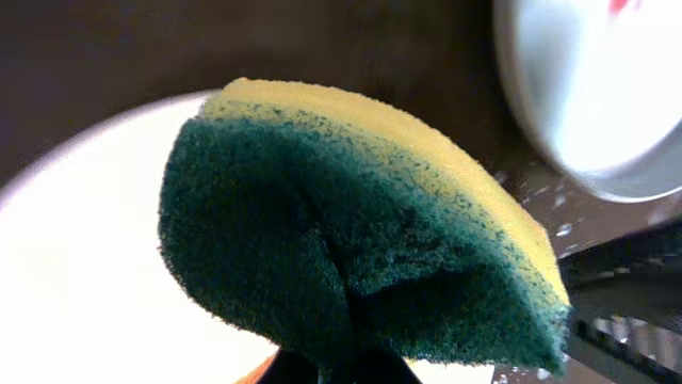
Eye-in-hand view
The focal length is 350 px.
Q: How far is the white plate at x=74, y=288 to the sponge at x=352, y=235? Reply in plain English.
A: ~4.2 in
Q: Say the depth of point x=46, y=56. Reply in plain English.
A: Somewhere near 4.2 in.
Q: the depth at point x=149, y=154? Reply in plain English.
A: Close to 4.5 in.
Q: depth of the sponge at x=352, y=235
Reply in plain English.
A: About 2.7 in from the camera.
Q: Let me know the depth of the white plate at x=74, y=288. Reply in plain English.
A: The camera is 4.6 in from the white plate at x=74, y=288.
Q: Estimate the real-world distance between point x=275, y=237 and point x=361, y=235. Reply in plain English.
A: roughly 0.7 in
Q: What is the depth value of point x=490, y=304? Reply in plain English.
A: Its depth is about 2.8 in.
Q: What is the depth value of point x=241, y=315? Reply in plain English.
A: 3.1 in or so.
